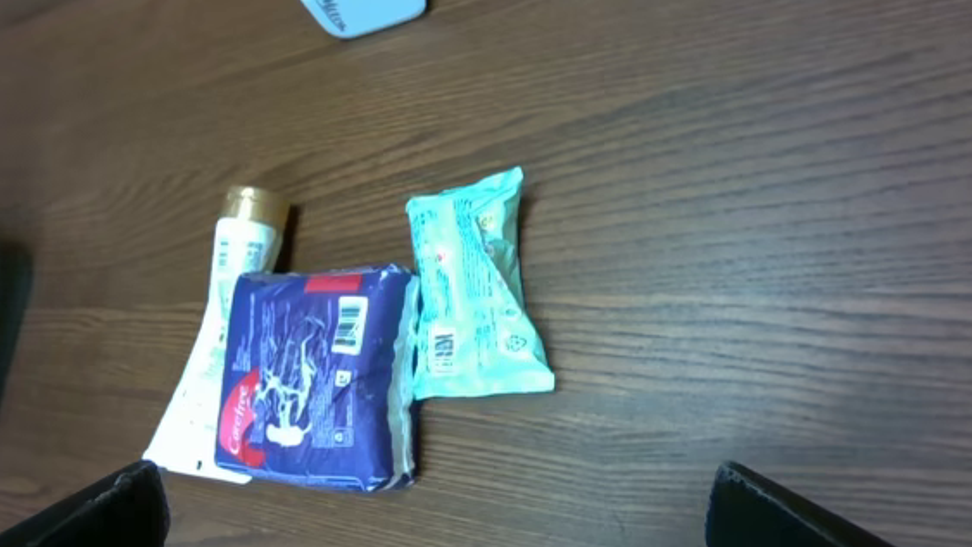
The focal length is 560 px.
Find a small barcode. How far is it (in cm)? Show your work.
Pixel: (353, 304)
Opposite edges: (346, 352), (354, 297)
Size in the image = sqrt((354 - 346)^2 + (352 - 297)^2) = 56 px
Actual size ≈ 3.1 cm
Distance from the camera = focal length * actual size / size in the image = 560 * 3.1 / 56 = 31.0 cm
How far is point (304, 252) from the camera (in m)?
0.423
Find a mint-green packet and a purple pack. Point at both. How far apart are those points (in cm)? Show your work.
Mint-green packet: at (482, 356), depth ≈ 31.8 cm
Purple pack: at (313, 430), depth ≈ 31.5 cm
Difference across the image ≈ 10.4 cm
Depth difference = 31.8 - 31.5 = 0.3 cm
Total distance = sqrt(difference across the image^2 + depth difference^2) = sqrt(10.4^2 + 0.3^2) = 10.4 cm
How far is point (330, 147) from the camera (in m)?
0.432
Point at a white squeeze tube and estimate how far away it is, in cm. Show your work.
Pixel: (256, 211)
Opposite edges: (195, 475), (243, 186)
Size in the image = sqrt((243 - 195)^2 + (475 - 186)^2) = 293 px
Actual size ≈ 21.0 cm
Distance from the camera = focal length * actual size / size in the image = 560 * 21.0 / 293 = 40.1 cm
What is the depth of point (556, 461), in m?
0.311
